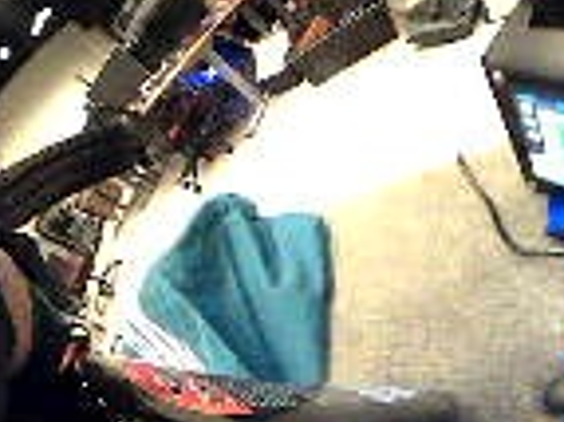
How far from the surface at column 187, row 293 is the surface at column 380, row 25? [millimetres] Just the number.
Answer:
1566
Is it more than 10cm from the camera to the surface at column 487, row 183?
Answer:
yep
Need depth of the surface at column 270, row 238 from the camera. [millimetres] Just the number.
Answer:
280
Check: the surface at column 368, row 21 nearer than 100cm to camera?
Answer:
nope
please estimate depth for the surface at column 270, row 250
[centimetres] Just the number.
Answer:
26.7
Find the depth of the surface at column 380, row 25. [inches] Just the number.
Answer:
51.0
